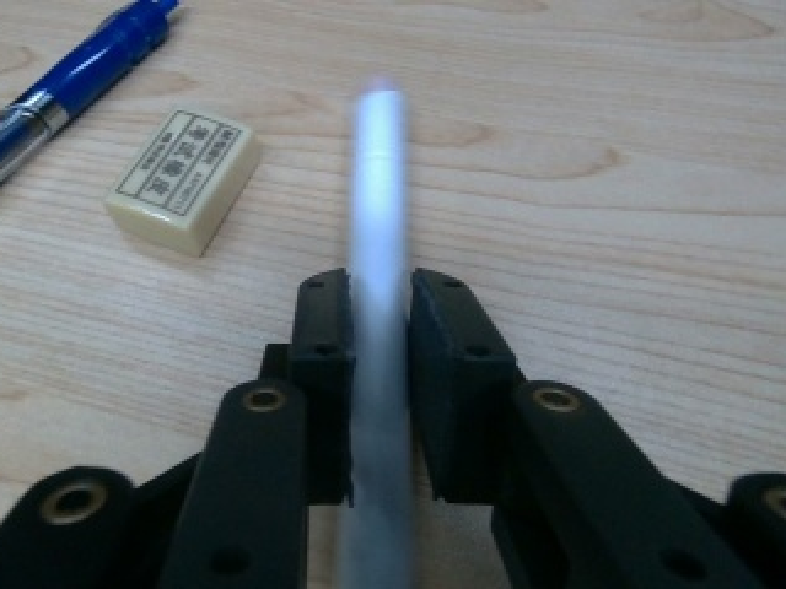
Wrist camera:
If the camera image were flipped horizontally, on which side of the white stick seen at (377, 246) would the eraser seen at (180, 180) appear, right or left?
Right.
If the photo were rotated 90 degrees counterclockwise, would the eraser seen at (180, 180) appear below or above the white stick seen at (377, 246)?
Below.
